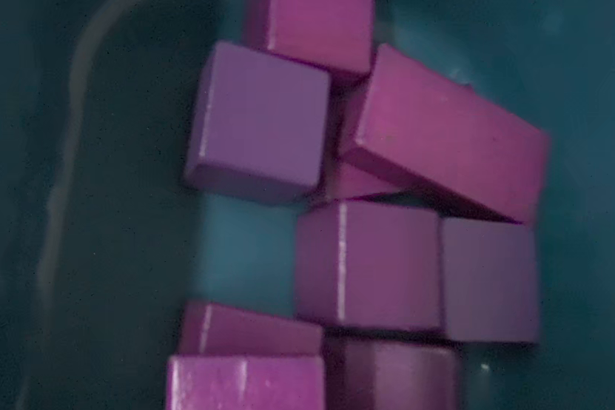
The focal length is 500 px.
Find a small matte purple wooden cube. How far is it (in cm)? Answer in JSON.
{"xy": [263, 98], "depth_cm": 12.0}
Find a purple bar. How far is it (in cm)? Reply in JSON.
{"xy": [490, 251], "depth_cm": 13.4}
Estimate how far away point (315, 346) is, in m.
0.120
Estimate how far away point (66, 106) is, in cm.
13.1
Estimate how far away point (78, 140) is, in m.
0.134
